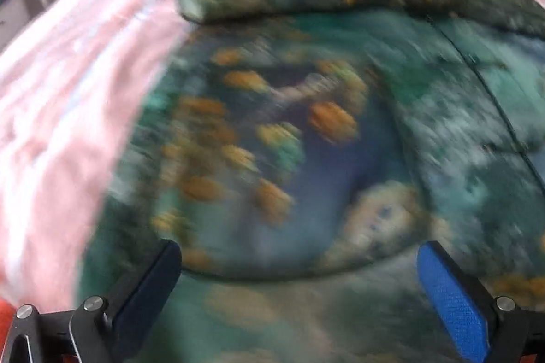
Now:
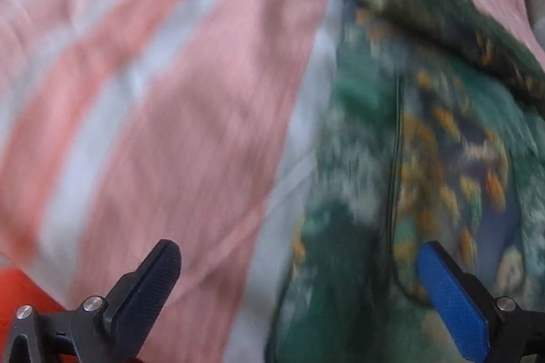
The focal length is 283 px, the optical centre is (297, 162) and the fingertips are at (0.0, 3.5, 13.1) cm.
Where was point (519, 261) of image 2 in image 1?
[409, 196]
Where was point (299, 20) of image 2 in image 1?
[145, 65]
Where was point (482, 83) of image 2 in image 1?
[346, 21]
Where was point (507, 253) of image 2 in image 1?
[371, 191]
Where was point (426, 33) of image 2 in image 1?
[254, 12]
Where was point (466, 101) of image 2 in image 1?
[295, 49]
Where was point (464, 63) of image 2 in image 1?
[319, 15]
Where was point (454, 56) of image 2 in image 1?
[304, 14]
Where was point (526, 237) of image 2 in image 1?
[433, 159]
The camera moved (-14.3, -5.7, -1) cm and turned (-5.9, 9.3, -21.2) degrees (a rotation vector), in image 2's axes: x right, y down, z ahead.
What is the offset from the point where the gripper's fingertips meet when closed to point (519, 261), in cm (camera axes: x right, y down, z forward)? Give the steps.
Match in image 1: (409, 196)
Lens distortion: too large to triangulate
Estimated depth ≈ 17.4 cm
Right of the camera ≈ 19.0 cm
Down from the camera ≈ 8.4 cm
From the fingertips = (right, down, depth) - fingertips = (19.0, 8.4, 17.4) - (0.0, 3.5, 13.1) = (19.0, 4.9, 4.3) cm
Is that point where the fingertips would close? no
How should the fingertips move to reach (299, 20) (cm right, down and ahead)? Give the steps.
Match in image 1: (145, 65)
Lens distortion: too large to triangulate
Estimated depth ≈ 21.1 cm
Right of the camera ≈ 0.2 cm
Down from the camera ≈ -11.7 cm
From the fingertips = (right, down, depth) - fingertips = (0.2, -11.7, 21.1) - (0.0, 3.5, 13.1) = (0.2, -15.2, 8.0) cm
Is that point where the fingertips would close? no
